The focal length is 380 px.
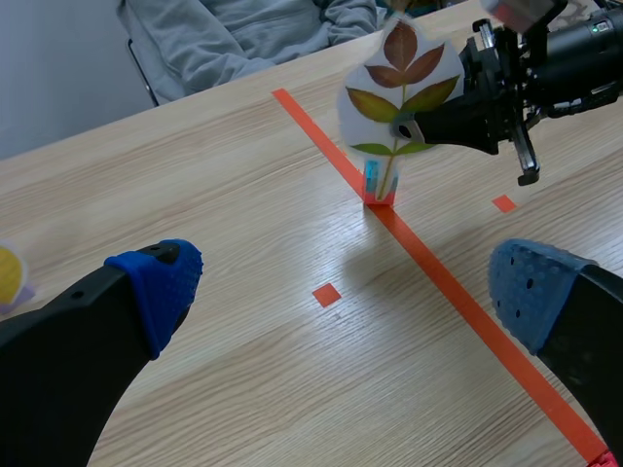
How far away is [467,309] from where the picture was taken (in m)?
0.337

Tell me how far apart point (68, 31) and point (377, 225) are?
85.8 cm

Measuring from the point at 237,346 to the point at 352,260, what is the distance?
0.135 meters

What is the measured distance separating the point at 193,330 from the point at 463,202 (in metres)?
0.303

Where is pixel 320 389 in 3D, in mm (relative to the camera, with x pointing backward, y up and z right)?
(-305, -119, 5)

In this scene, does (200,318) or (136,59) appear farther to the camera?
(136,59)

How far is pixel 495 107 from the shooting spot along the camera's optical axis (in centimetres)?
26.1

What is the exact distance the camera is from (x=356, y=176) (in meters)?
0.443

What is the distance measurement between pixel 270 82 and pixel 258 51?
23.3 cm

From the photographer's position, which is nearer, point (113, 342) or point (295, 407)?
point (113, 342)

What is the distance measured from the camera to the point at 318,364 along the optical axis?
31.7cm

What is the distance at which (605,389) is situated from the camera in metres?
0.080

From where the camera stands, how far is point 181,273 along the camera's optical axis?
99 mm

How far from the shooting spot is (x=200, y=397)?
30.7 centimetres

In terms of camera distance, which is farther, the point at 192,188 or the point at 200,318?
the point at 192,188

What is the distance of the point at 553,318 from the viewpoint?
0.292ft

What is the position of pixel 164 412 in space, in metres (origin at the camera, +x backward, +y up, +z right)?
(-0.302, -0.136, -0.120)
